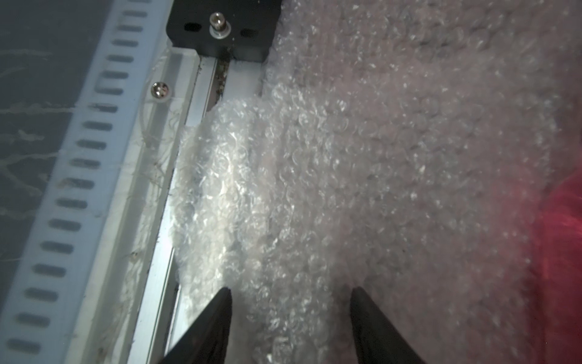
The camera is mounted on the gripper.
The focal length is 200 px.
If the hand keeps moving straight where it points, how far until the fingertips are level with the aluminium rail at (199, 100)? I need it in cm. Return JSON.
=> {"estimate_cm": 6.9}
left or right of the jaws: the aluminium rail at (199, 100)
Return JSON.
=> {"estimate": "left"}
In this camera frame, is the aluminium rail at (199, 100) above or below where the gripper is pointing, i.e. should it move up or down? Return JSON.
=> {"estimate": "up"}
